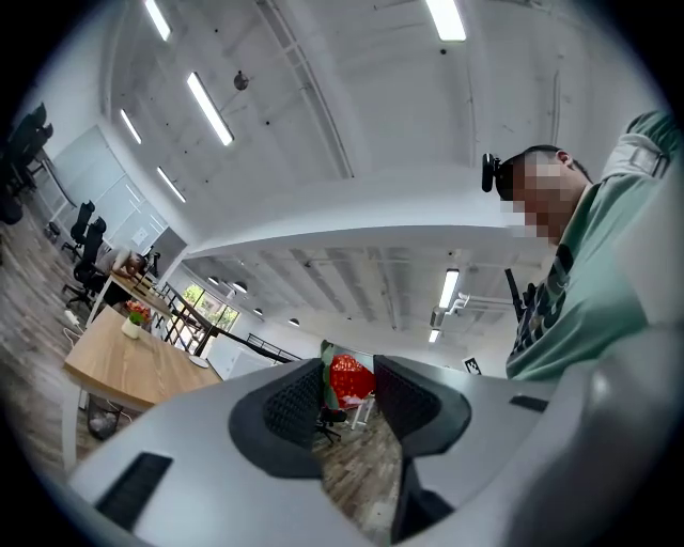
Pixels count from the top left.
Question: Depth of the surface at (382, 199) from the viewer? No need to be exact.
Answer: 1.5 m or so.

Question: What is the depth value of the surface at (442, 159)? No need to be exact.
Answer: That's 1.5 m.

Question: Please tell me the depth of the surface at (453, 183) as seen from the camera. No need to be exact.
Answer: Around 1.2 m.

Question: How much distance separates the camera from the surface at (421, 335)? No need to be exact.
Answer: Looks like 5.8 m.

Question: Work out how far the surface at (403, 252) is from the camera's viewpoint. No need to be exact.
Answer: It's about 3.0 m away.

